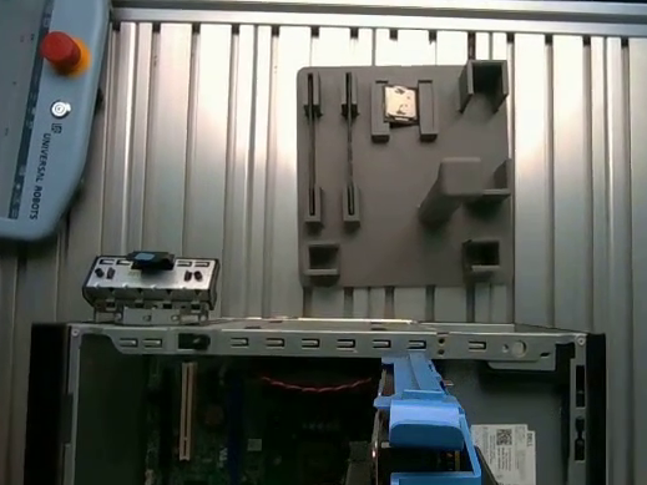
Q1. need width of the grey parts holder
In mm, please. Digits only.
A1. 202

Q2. What depth would a depth sensor at the camera report for the grey parts holder in mm? Digits only.
A2. 482

